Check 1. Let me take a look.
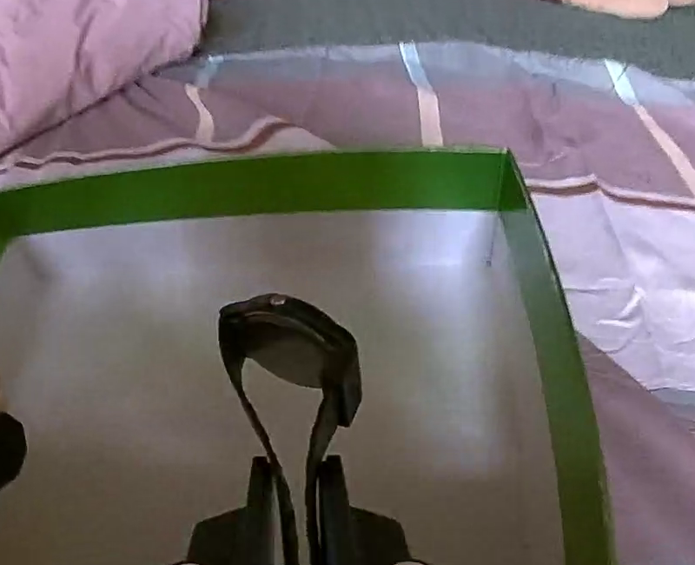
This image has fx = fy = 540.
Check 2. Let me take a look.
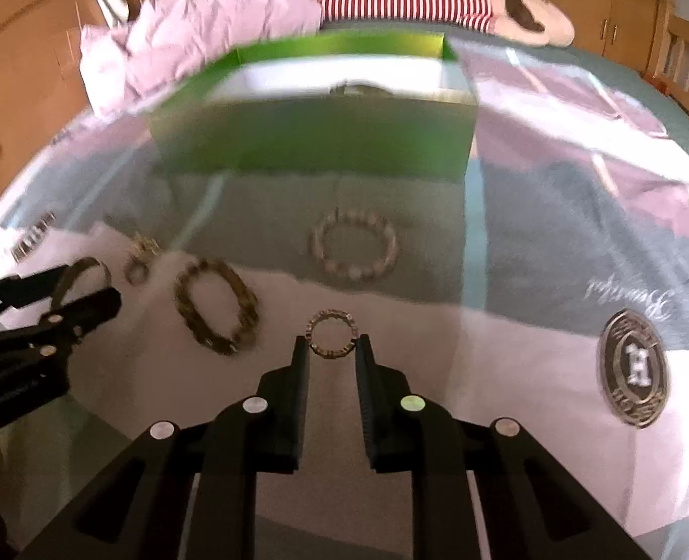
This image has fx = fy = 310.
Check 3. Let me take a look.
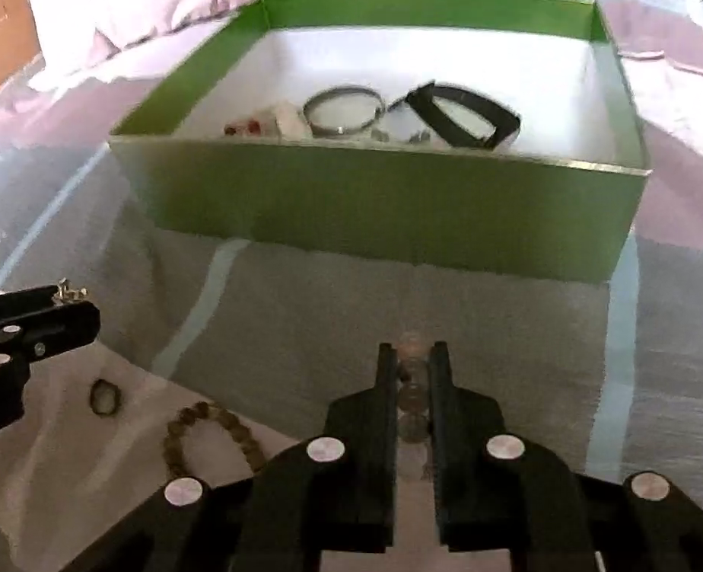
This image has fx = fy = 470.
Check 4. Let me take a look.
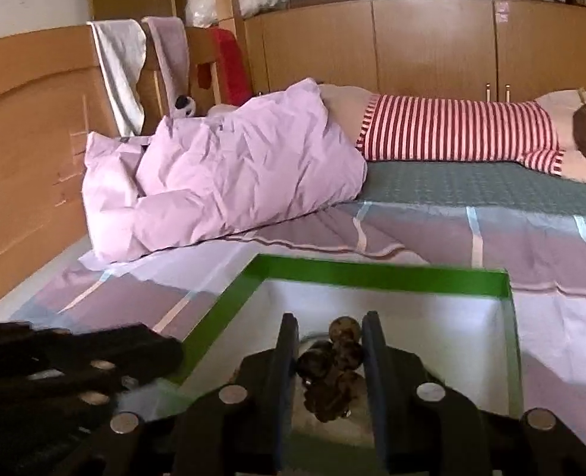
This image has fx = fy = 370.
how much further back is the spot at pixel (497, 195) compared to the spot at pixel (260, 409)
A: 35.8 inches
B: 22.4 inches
B
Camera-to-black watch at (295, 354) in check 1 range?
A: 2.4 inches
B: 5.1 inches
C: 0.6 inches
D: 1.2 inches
B
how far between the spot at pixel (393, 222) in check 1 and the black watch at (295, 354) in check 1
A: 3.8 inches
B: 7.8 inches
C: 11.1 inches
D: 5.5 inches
D
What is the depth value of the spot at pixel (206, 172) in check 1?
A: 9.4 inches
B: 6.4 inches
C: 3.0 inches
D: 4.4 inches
A
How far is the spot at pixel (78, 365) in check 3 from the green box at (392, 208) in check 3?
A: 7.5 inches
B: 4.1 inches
A
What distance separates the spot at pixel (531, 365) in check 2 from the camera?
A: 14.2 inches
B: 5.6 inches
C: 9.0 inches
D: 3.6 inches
B
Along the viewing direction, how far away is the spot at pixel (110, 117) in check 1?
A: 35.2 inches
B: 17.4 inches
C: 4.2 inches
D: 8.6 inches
B
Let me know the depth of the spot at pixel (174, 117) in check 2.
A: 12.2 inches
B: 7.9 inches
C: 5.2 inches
B
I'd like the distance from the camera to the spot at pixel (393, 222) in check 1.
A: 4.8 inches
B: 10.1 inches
B
